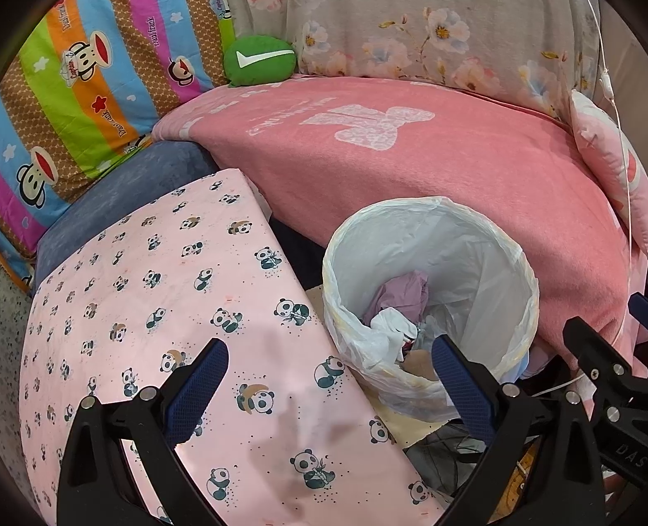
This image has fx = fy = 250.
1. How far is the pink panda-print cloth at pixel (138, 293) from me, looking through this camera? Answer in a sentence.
The depth is 11 inches.
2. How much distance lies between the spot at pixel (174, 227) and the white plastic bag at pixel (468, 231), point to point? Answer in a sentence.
I'd say 17 inches.
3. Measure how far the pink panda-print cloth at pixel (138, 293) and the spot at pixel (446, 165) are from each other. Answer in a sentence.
I get 19 inches.
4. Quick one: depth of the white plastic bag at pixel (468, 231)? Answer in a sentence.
The camera is 12 inches from the white plastic bag at pixel (468, 231).
